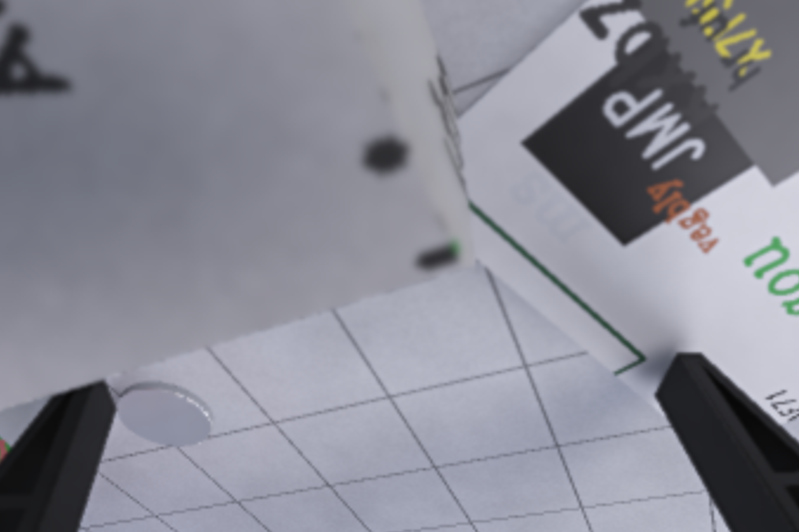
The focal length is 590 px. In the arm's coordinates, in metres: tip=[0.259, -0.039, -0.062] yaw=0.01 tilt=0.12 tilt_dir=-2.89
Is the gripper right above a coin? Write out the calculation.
Coin: at (164, 414)
Going straight down, the gripper lands at: (391, 343)
Gap right in the picture: about -0.044 m
Gap up in the picture: about -0.023 m
Picture right, in the arm's axes = (cos(yaw), sin(yaw)) = (cos(0.01), sin(0.01)) = (1.000, 0.010)
Picture up, in the arm's axes = (-sin(yaw), cos(yaw)) = (-0.010, 1.000)
Move = gap right * picture right + gap up * picture up = -0.044 * (1.000, 0.010) + (-0.023) * (-0.010, 1.000) = (-0.044, -0.023) m
New position = tip + move = (0.259, -0.039) + (-0.044, -0.023) = (0.215, -0.062) m
Length of the move = sqrt((-0.044)^2 + (-0.023)^2) = 0.050 m
Lined up (within 0.02 m)? 0.050 >= 0.02, so no
